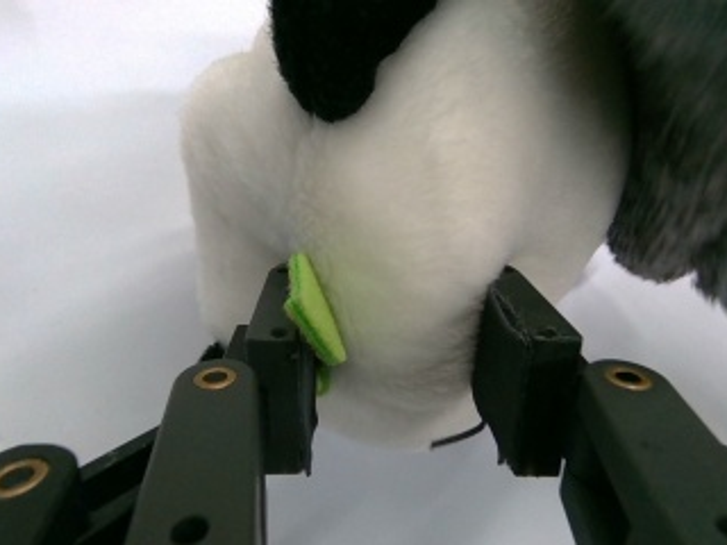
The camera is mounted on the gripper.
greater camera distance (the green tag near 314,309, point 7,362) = point 7,362
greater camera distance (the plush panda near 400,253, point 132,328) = point 132,328
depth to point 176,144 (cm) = 22.3
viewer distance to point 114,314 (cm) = 16.3
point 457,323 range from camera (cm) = 9.1
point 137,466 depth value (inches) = 2.6
